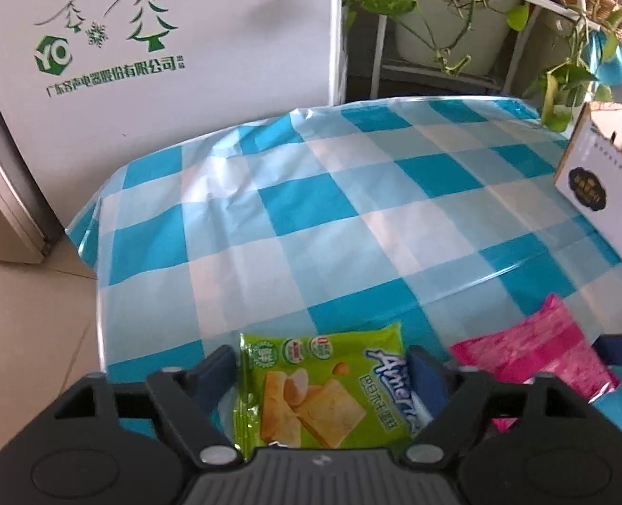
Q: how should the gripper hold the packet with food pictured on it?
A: gently, so the contents don't get crushed
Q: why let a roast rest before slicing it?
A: Resting lets the juices settle back into the meat so less runs out when you cut it.
Q: Depth estimate for the spot at (x=194, y=45), please. Report lengths in cm. Digits only.
A: 30.0
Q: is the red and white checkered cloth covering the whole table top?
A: the checks are blue and white, not red
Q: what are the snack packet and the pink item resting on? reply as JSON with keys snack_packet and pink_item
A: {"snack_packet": "on the checkered tablecloth", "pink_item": "on the checkered tablecloth"}
